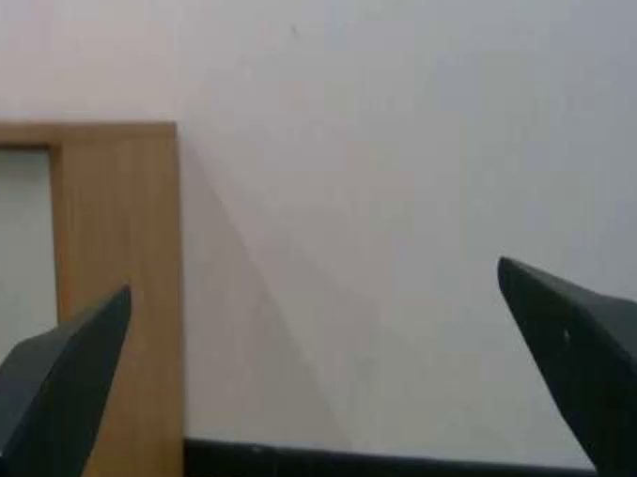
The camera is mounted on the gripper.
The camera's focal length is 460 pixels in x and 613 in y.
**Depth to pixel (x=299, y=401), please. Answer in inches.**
About 29.1 in

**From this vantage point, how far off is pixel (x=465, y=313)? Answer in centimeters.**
About 71.7 cm

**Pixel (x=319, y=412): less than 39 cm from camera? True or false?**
False

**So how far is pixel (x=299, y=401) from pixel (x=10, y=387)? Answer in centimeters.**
About 68.3 cm

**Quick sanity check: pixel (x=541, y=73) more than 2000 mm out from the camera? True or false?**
False

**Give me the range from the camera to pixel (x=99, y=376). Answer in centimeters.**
About 10.3 cm

